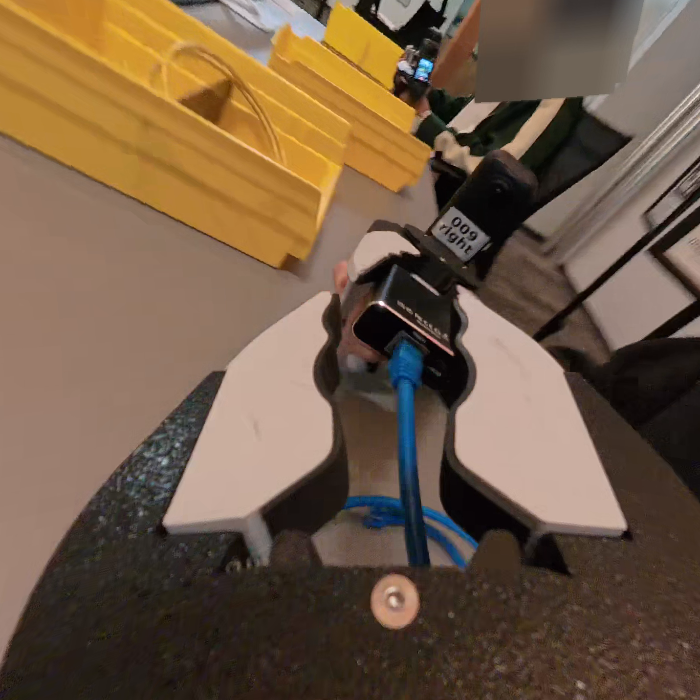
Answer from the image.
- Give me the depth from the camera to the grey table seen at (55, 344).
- The grey table seen at (55, 344) has a depth from the camera of 0.260 m.
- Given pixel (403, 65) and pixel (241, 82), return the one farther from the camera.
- Of pixel (403, 65) and pixel (241, 82), the one farther from the camera is pixel (403, 65).
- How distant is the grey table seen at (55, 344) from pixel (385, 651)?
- Measured in 3D, the distance from pixel (385, 651) to the grey table seen at (55, 344) is 0.279 m.
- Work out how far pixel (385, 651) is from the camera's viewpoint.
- Pixel (385, 651) sits 0.046 m from the camera.
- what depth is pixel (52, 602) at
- Pixel (52, 602) has a depth from the camera of 0.060 m.
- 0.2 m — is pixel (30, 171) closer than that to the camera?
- No
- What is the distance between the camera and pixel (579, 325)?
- Pixel (579, 325) sits 2.955 m from the camera.
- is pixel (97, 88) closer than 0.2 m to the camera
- No
